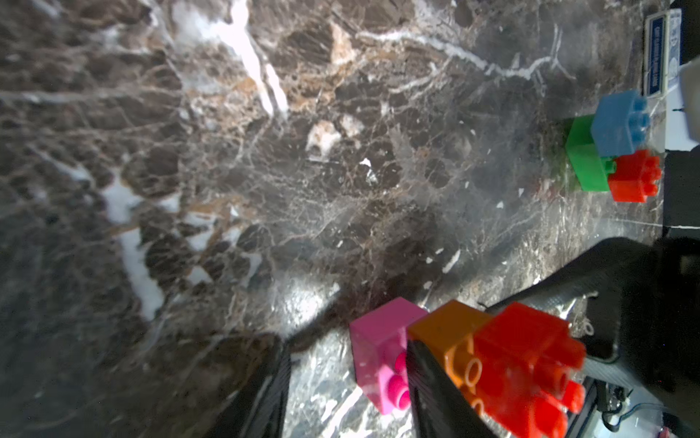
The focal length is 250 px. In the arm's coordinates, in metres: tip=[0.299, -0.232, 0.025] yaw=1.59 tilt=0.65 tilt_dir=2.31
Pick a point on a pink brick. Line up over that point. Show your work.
Pink brick: at (379, 341)
Spot straight below the gripper: (328, 334)
Offset right in the image ≈ 0.013 m
Offset up in the image ≈ 0.003 m
Image right, in the arm's axes = (cos(yaw), sin(yaw)) = (cos(1.59), sin(1.59)) = (-0.019, 1.000)
Image up, in the arm's axes = (-sin(yaw), cos(yaw)) = (-1.000, -0.019)
Move = offset right * image right + offset up * image up = 0.013 * (-0.019, 1.000) + 0.003 * (-1.000, -0.019) = (-0.003, 0.013) m
Goal = tip + move = (0.299, -0.232) + (-0.003, 0.013) = (0.296, -0.219) m
Length of the move = sqrt((-0.003)^2 + 0.013^2) = 0.013 m
Lined up before the move (within 0.02 m)? 0.013 < 0.02, so yes
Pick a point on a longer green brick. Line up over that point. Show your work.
Longer green brick: at (583, 159)
Spot straight below the gripper: (328, 334)
Offset right in the image ≈ 0.246 m
Offset up in the image ≈ 0.086 m
Image right, in the arm's axes = (cos(yaw), sin(yaw)) = (cos(1.59), sin(1.59)) = (-0.019, 1.000)
Image up, in the arm's axes = (-sin(yaw), cos(yaw)) = (-1.000, -0.019)
Move = offset right * image right + offset up * image up = 0.246 * (-0.019, 1.000) + 0.086 * (-1.000, -0.019) = (-0.091, 0.244) m
Goal = tip + move = (0.299, -0.232) + (-0.091, 0.244) = (0.208, 0.012) m
Length of the move = sqrt((-0.091)^2 + 0.244^2) = 0.260 m
Lined up before the move (within 0.02 m)? 0.260 >= 0.02, so no
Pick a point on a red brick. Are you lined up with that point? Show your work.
Red brick: at (531, 360)
Spot straight below the gripper: (328, 334)
Offset right in the image ≈ 0.048 m
Offset up in the image ≈ 0.005 m (measured in the arm's xy plane; from this camera angle, the point appears below the landing spot)
Image right, in the arm's axes = (cos(yaw), sin(yaw)) = (cos(1.59), sin(1.59)) = (-0.019, 1.000)
Image up, in the arm's axes = (-sin(yaw), cos(yaw)) = (-1.000, -0.019)
Move = offset right * image right + offset up * image up = 0.048 * (-0.019, 1.000) + 0.005 * (-1.000, -0.019) = (-0.006, 0.048) m
Goal = tip + move = (0.299, -0.232) + (-0.006, 0.048) = (0.293, -0.184) m
Length of the move = sqrt((-0.006)^2 + 0.048^2) = 0.048 m
Lined up (within 0.02 m)? 0.048 >= 0.02, so no
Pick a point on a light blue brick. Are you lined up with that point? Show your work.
Light blue brick: at (617, 122)
Spot straight below the gripper: (328, 334)
Offset right in the image ≈ 0.219 m
Offset up in the image ≈ 0.107 m
Image right, in the arm's axes = (cos(yaw), sin(yaw)) = (cos(1.59), sin(1.59)) = (-0.019, 1.000)
Image up, in the arm's axes = (-sin(yaw), cos(yaw)) = (-1.000, -0.019)
Move = offset right * image right + offset up * image up = 0.219 * (-0.019, 1.000) + 0.107 * (-1.000, -0.019) = (-0.111, 0.217) m
Goal = tip + move = (0.299, -0.232) + (-0.111, 0.217) = (0.188, -0.015) m
Length of the move = sqrt((-0.111)^2 + 0.217^2) = 0.244 m
Lined up (within 0.02 m)? 0.244 >= 0.02, so no
